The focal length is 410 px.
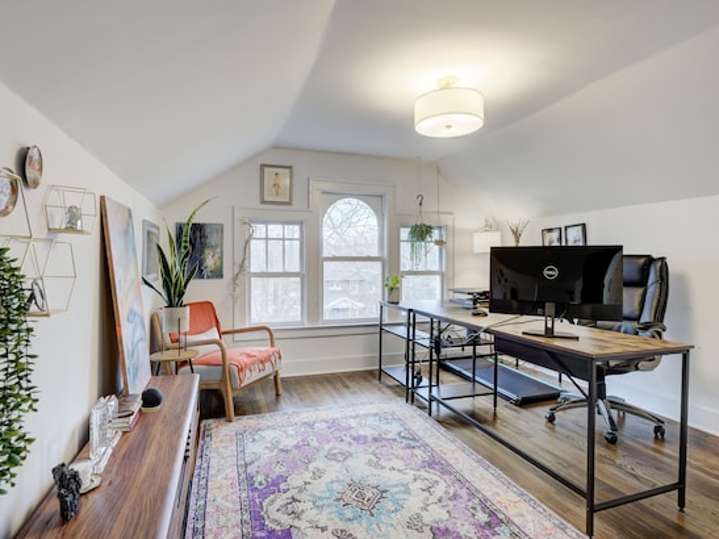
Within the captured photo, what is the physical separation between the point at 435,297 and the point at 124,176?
3606mm

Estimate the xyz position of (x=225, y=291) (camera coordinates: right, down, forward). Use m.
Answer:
(-1.34, 0.22, 4.10)

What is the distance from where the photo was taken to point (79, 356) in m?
1.60

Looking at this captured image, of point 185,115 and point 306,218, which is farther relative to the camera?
point 306,218

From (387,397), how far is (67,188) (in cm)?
292

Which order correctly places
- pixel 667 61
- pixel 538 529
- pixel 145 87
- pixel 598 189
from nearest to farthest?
pixel 145 87 → pixel 538 529 → pixel 667 61 → pixel 598 189

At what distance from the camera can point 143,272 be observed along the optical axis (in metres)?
2.90

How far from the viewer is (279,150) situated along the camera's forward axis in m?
4.24

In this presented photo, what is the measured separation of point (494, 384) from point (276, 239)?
2.55 m

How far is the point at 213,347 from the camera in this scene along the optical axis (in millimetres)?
3593

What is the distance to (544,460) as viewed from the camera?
252 cm

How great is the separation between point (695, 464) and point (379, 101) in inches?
123

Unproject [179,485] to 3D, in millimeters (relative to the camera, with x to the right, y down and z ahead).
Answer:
(-698, 838, 1597)

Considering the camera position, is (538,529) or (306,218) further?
(306,218)

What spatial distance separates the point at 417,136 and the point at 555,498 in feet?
9.82

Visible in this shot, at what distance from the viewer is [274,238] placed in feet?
14.2

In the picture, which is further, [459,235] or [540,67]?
[459,235]

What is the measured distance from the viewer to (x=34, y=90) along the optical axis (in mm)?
1099

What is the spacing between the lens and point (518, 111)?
3155 mm

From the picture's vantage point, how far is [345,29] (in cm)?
208

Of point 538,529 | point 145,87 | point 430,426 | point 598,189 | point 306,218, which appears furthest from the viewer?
point 306,218

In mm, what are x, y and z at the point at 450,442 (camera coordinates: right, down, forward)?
(610, 1158, 2755)

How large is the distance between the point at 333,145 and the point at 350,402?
2490 millimetres
